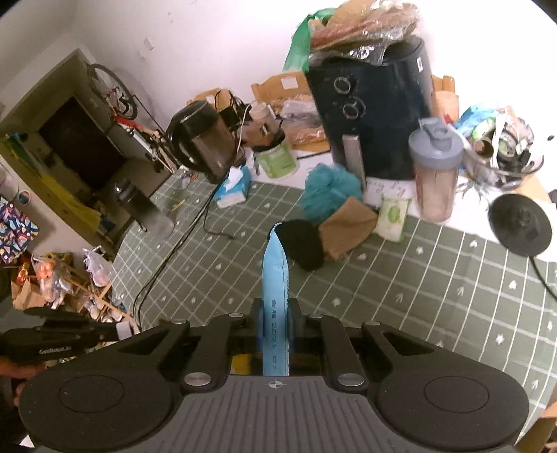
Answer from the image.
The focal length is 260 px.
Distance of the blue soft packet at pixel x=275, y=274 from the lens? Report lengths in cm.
Looks like 14.0 cm.

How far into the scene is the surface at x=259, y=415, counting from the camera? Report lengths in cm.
Somewhere near 4.7 cm.

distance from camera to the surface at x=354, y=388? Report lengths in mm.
It's roughly 56 mm from the lens.

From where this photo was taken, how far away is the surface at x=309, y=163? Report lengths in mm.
663 mm.

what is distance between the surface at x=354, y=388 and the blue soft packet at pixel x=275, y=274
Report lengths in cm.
Close to 8.8 cm.

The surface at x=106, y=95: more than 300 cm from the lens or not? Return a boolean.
False

